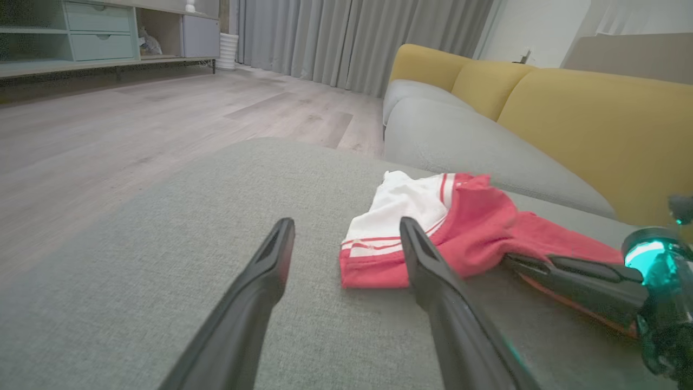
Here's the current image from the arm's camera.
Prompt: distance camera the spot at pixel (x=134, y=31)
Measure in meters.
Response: approximately 1.637 meters

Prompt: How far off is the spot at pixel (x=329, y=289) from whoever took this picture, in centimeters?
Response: approximately 20.5 centimeters

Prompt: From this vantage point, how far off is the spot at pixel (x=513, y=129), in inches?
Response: approximately 53.0 inches

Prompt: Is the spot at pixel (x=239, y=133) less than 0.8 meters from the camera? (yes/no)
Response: no

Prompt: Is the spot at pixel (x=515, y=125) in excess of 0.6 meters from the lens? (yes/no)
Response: yes

